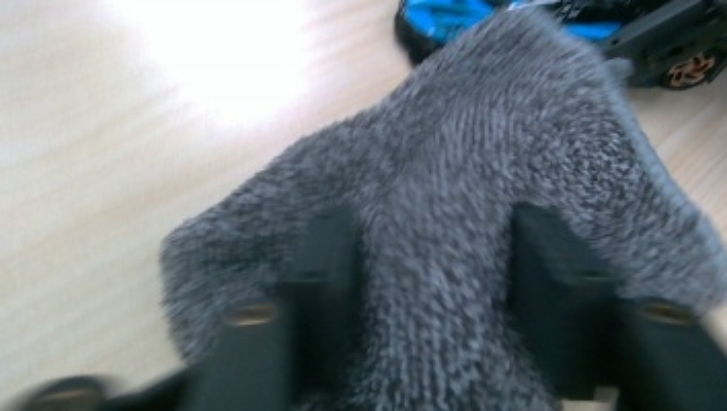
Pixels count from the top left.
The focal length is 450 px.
Distance of the fuzzy grey knitted cloth at [489, 274] from the lens? No need to be exact.
9 cm.

What is the Euclidean distance between the point at [118, 385] and the fuzzy grey knitted cloth at [489, 274]? No need to be exact.
10 cm.

The point at [107, 249] and the grey knitted sock at [489, 220]: distance? No need to be exact.
12 cm.

Camera distance of the grey knitted sock at [489, 220]? No need to be exact.
10 cm.

Give an estimate of the distance between the point at [713, 403] and the point at [463, 342]. No need to be exact.
4 cm.

